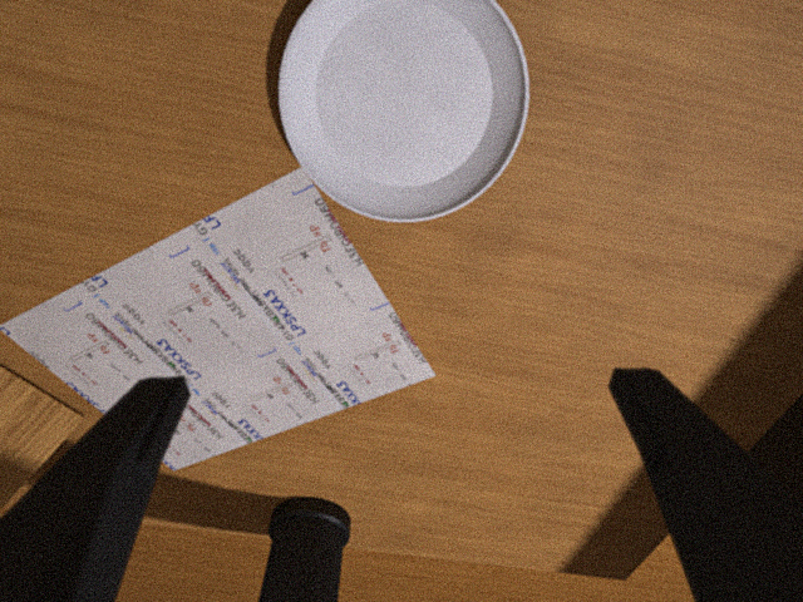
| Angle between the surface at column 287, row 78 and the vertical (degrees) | 41 |
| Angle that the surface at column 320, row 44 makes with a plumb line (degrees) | 60 |
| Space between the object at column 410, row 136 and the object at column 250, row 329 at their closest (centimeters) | 1.4 |
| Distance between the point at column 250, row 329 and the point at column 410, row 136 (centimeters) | 20.3 |
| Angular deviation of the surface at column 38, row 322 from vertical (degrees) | 90 |
